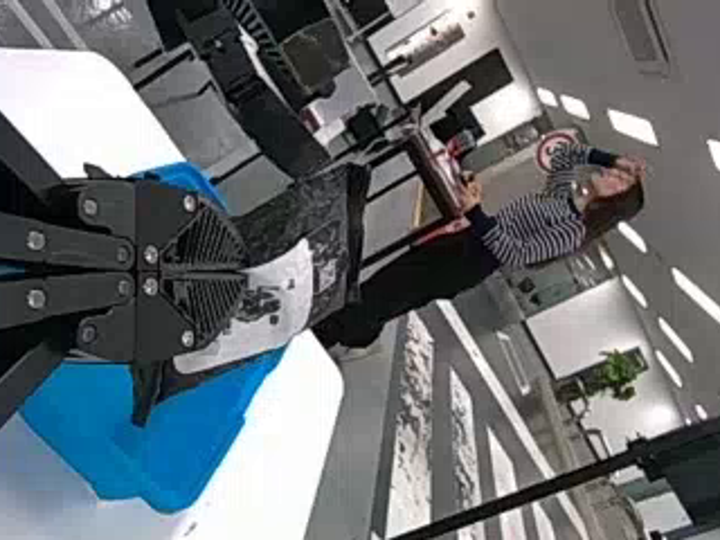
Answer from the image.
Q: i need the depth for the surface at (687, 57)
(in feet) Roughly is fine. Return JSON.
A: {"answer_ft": 10}
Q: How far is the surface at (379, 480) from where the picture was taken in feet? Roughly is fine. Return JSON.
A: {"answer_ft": 8}
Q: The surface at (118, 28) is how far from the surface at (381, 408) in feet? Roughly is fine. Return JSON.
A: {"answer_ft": 8}
